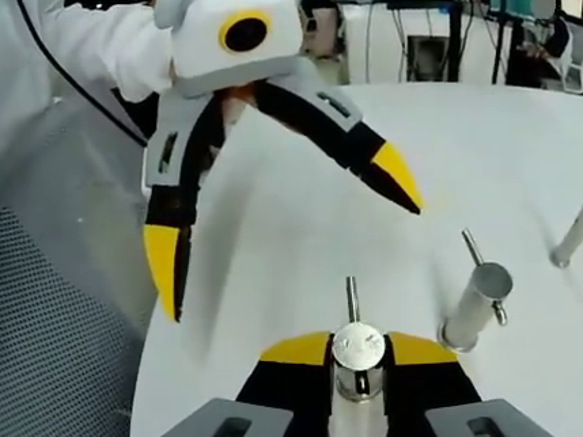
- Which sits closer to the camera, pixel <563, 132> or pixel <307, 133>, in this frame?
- Pixel <307, 133>
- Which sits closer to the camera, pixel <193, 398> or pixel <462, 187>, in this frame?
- Pixel <193, 398>
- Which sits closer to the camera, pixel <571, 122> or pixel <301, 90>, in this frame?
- Pixel <301, 90>
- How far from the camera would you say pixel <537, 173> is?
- 8.6 in
